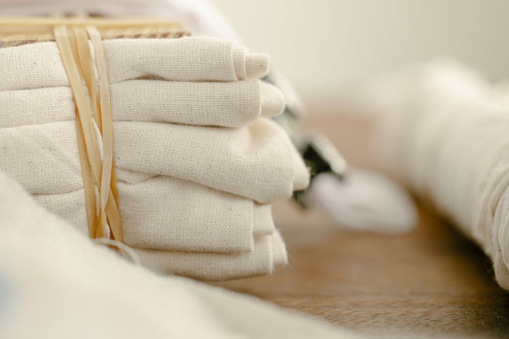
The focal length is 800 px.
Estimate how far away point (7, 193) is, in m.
0.245
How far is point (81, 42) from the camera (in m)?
0.286
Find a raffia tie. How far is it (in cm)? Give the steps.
Location: (85, 125)
Edges: (78, 26), (108, 237)
Apparent size = sqrt((108 - 78)**2 + (237 - 26)**2) = 213 px
Physical size ~ 7.5 cm
Distance = focal length * physical size / apparent size = 800 * 7.5 / 213 = 28.2 cm
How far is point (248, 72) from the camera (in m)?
0.277
